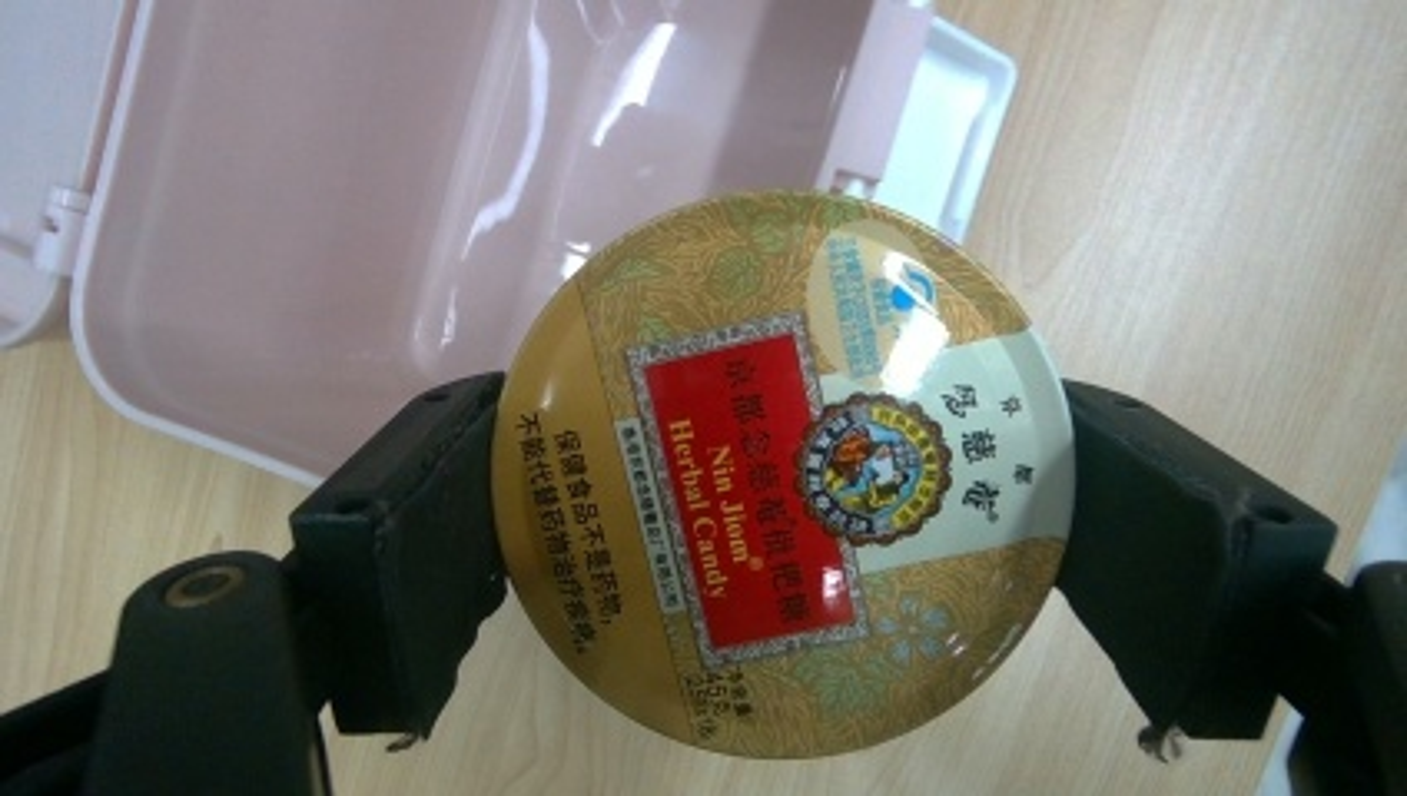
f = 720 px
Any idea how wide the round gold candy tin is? 0.069 metres.
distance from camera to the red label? 0.083 metres.
